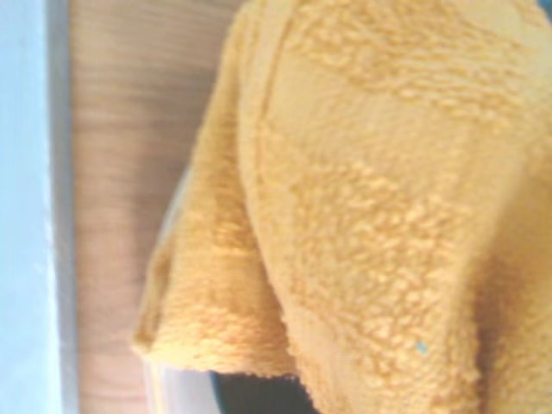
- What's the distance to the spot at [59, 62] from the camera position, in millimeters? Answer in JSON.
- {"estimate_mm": 159}
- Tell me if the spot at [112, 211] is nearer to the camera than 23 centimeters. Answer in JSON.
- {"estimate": true}
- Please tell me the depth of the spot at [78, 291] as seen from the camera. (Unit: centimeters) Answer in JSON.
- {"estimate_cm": 18}
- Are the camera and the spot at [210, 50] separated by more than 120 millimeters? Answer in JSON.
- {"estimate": true}
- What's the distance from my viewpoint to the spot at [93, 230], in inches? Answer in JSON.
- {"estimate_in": 7}
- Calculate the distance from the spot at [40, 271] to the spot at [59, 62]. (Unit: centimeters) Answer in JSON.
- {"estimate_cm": 7}
